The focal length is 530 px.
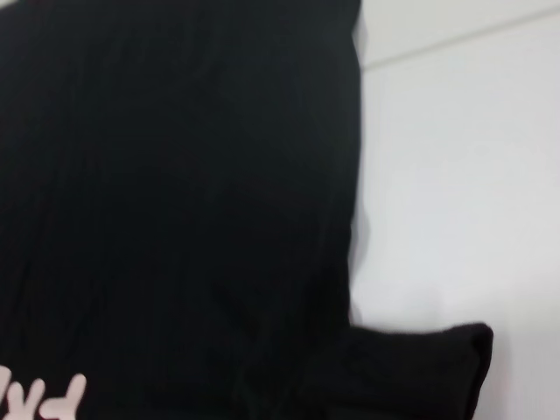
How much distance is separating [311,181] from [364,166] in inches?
1.35

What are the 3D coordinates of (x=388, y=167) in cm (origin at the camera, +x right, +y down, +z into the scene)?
(6.1, -2.6, 31.0)

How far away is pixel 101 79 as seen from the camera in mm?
489

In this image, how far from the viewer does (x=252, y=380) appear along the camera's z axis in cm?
28.6

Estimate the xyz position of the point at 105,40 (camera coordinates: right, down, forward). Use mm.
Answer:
(-173, -165, 515)

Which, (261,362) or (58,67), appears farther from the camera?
(58,67)

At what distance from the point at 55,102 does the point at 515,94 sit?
406 millimetres

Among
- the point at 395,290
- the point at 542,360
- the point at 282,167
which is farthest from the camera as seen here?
the point at 282,167

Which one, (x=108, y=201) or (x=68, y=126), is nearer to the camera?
(x=108, y=201)

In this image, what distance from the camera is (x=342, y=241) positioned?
0.301 m

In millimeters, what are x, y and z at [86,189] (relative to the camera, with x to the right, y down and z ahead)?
(-159, -18, 427)

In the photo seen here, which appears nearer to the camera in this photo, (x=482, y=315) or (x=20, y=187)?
(x=482, y=315)

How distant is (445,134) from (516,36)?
73mm

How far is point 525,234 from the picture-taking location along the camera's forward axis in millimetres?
259

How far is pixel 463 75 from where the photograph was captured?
0.316 meters

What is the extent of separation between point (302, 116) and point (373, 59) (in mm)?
60

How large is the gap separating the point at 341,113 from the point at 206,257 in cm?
12.7

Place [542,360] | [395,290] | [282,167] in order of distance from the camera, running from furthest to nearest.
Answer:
[282,167] > [395,290] > [542,360]

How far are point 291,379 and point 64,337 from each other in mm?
178

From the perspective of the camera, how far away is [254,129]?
1.218ft

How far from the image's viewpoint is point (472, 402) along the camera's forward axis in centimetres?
22.8

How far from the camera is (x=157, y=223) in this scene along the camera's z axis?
14.72 inches

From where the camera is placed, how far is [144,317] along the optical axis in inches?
13.44
